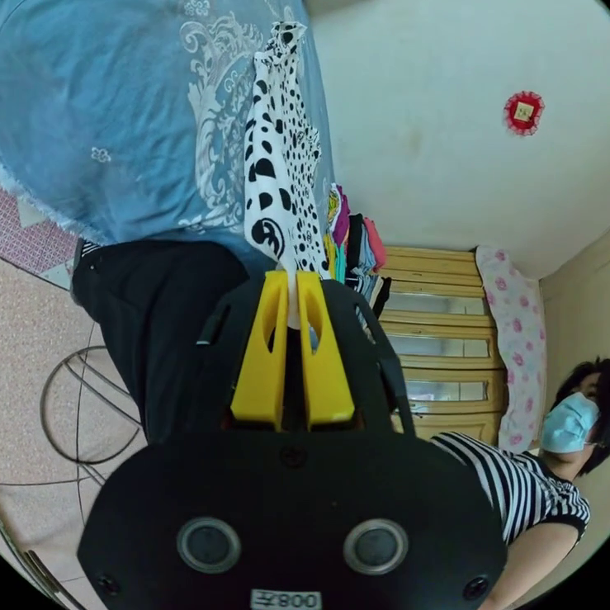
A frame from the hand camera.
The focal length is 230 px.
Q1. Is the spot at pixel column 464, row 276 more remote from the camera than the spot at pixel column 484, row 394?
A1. yes

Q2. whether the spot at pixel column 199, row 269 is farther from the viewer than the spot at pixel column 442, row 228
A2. no

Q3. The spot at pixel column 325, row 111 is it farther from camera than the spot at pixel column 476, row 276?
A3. no

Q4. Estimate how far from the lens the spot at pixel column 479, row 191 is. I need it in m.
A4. It's roughly 1.4 m from the lens.

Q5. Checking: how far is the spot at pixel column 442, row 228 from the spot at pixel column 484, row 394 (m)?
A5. 1.7 m or so.

